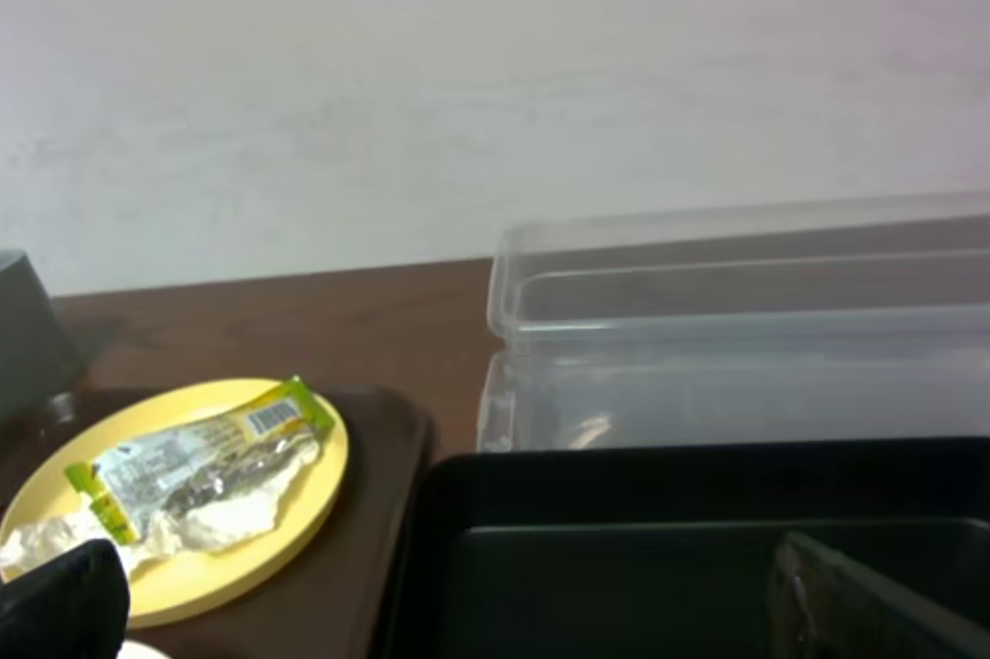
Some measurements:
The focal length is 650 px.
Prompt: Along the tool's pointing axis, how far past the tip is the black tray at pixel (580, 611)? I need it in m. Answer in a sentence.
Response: The approach depth from the fingertips to the black tray at pixel (580, 611) is about 0.133 m.

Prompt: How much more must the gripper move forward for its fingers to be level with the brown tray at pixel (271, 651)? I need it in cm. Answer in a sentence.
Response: Depth-wise, along the approach, the brown tray at pixel (271, 651) lies in front of the fingers by 12.7 cm.

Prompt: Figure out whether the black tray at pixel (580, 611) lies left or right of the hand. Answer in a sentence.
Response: From the hand's current position, the black tray at pixel (580, 611) is to the right.

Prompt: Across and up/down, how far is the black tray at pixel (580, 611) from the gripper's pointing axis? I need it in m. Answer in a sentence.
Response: In the gripper frame, pointing the fingers straight at the black tray at pixel (580, 611) calls for a shift of 0.061 m to the right and 0.141 m down.

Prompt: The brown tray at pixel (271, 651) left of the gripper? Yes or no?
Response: Yes.

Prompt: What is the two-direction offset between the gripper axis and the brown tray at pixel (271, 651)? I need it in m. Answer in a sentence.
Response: To center the brown tray at pixel (271, 651) on the tool axis, the gripper moves 0.070 m to the left and 0.159 m down.

